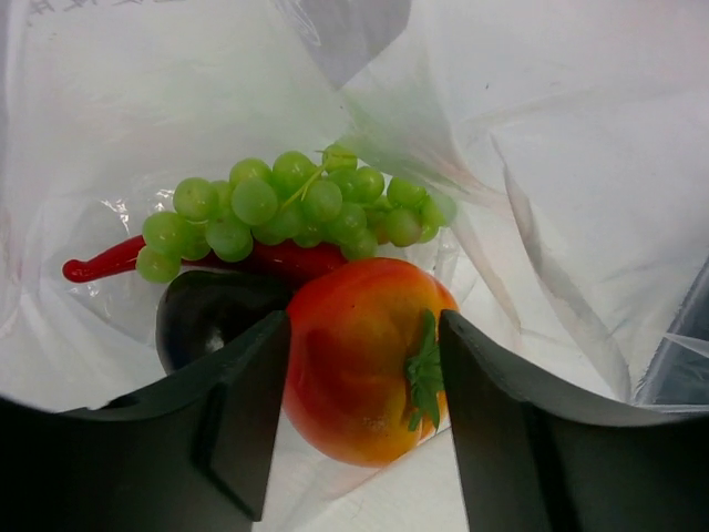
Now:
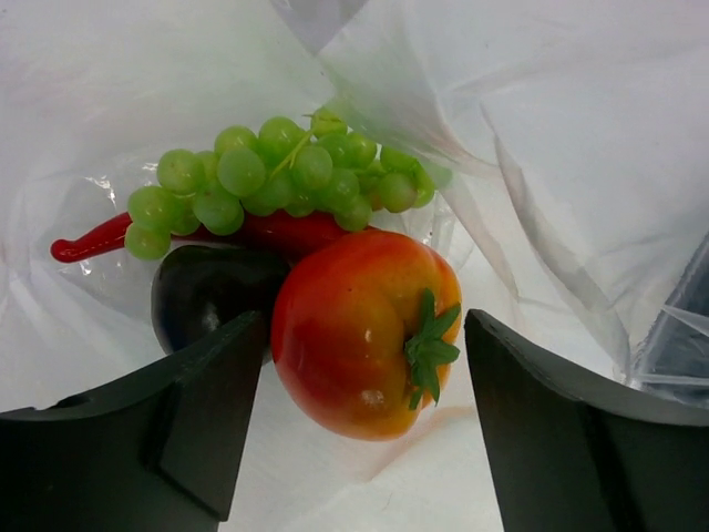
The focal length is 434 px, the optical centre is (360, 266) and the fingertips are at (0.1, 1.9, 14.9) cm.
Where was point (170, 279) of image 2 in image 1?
[176, 303]
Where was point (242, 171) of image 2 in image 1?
[255, 201]
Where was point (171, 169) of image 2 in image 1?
[187, 196]
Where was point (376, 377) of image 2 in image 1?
[377, 396]
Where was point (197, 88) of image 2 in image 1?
[216, 120]
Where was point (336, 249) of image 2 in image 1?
[341, 273]
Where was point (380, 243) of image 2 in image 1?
[384, 267]
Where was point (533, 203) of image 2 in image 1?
[538, 231]
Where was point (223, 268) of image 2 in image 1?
[228, 293]
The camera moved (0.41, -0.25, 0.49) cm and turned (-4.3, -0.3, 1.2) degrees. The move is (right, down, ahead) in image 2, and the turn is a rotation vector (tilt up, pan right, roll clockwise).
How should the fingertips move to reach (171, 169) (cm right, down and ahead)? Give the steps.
Same point in image 1: (187, 196)
Lens distortion: small
Without the rotation = (187, 196) rotated by (4.3, 0.3, -1.2) degrees = (185, 166)
Parallax in x = 185 - 171 = 14 px
Pixels from centre = 185 - 360 = -175 px
Depth = (focal length * move right - pixels from centre * move ahead) / parallax = (434 * 0.41 - (-175) * 0.49) / 14 = (177.94 - (-85.75)) / 14 = 263.69 / 14 = 18.8 cm
Right of the camera = (x - centre x) * depth / focal length = (171 - 360) * 18.8 / 434 = -8.2 cm
Down from the camera = (y - centre y) * depth / focal length = (169 - 266) * 18.8 / 434 = -4.2 cm
Offset = (right, down, depth) - fingertips = (-8.2, -4.2, 18.8) - (0.1, 1.9, 14.9) = (-8.3, -6.1, 3.9) cm
Between the fingers? no
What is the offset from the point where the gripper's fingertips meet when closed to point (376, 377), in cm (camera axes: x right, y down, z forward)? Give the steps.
Same point in image 1: (377, 396)
Lens distortion: too large to triangulate
Depth by eye ~ 13.7 cm
Right of the camera = (x - centre x) * depth / focal length = (376 - 360) * 13.7 / 434 = 0.5 cm
Down from the camera = (y - centre y) * depth / focal length = (377 - 266) * 13.7 / 434 = 3.5 cm
Offset = (right, down, depth) - fingertips = (0.5, 3.5, 13.7) - (0.1, 1.9, 14.9) = (0.4, 1.6, -1.2) cm
Between the fingers? yes
